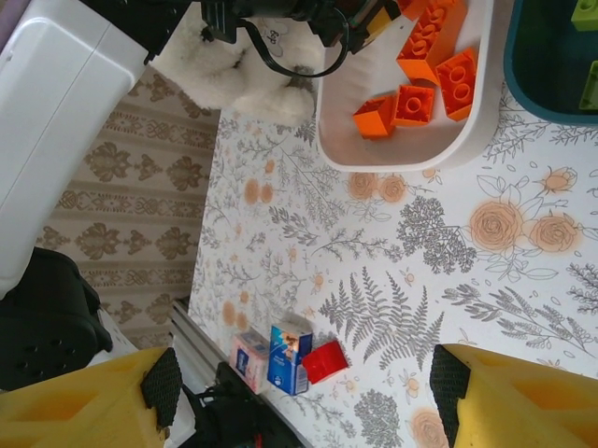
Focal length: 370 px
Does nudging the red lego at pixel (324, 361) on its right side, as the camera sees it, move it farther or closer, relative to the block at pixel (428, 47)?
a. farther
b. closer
a
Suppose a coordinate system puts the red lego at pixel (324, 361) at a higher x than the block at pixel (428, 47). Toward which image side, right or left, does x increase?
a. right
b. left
b
